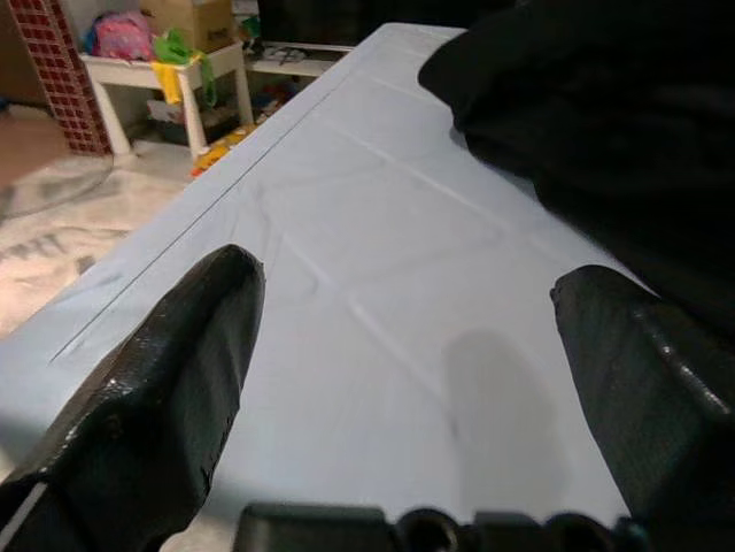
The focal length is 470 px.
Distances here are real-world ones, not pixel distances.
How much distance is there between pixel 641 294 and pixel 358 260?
6.84 inches

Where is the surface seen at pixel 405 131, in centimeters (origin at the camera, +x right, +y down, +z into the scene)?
(3.3, -11.6, 38.9)

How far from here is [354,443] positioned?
16.4cm

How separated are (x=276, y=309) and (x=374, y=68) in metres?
0.41

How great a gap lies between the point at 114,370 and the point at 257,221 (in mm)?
217

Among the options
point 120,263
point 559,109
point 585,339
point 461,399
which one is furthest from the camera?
point 559,109

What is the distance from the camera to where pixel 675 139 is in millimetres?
247

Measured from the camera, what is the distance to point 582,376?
92 mm

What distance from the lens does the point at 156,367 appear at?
0.06 meters

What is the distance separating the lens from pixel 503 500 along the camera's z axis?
0.498ft

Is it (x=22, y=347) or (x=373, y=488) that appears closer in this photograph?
(x=373, y=488)

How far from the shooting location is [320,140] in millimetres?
368

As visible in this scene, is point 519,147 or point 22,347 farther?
point 519,147

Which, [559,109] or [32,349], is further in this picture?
[559,109]

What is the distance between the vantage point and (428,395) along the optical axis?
0.18 meters

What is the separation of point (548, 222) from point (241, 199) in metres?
0.19

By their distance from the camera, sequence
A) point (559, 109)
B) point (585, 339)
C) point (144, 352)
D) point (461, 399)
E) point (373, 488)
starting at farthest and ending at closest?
point (559, 109)
point (461, 399)
point (373, 488)
point (585, 339)
point (144, 352)

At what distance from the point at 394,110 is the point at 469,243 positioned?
212mm

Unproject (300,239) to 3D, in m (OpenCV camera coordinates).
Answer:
(-0.036, -0.018, 0.261)

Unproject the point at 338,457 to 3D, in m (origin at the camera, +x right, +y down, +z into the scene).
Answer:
(-0.009, 0.063, 0.160)

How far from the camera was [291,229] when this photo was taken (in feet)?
0.88

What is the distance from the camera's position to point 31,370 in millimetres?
183

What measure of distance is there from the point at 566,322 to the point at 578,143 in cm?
20.7
